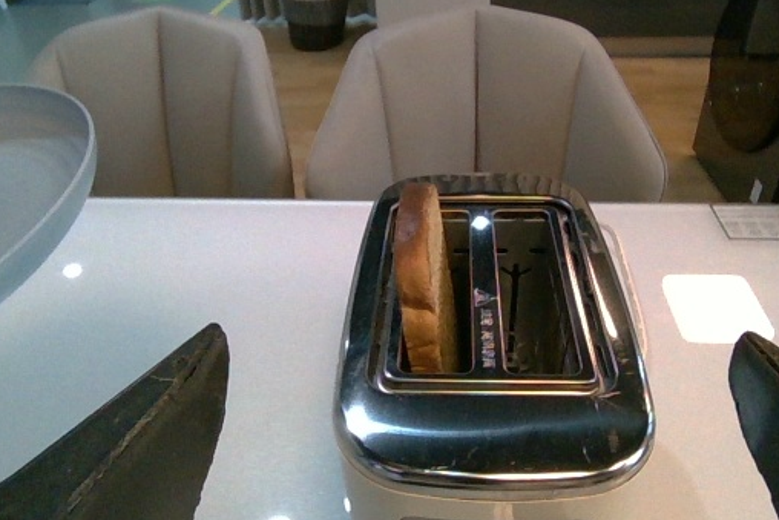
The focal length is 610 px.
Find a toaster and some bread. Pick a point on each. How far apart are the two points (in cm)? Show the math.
Toaster: pixel (486, 467), depth ≈ 25.7 cm
Bread: pixel (422, 275), depth ≈ 31.3 cm
Difference across the image ≈ 8.0 cm
Depth difference = 31.3 − 25.7 = 5.6 cm
Distance = √(difference across the image² + depth difference²) = √(8.0² + 5.6²) = 9.8 cm
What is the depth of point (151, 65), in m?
0.953
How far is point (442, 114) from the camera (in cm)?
89.6
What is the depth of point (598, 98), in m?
0.862
